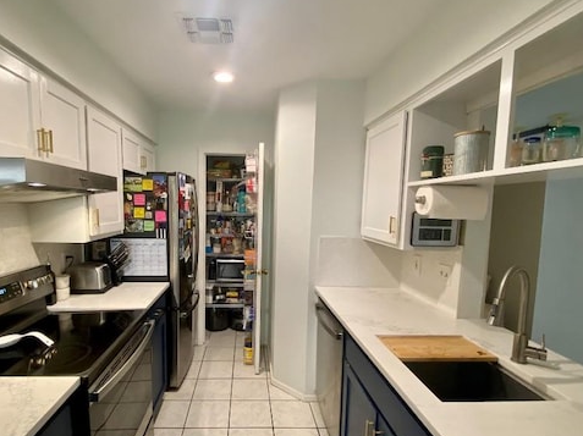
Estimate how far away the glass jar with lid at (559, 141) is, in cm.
98.9
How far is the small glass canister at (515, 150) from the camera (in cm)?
109.8
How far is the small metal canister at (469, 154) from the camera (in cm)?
130.2
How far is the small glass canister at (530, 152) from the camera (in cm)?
107.6
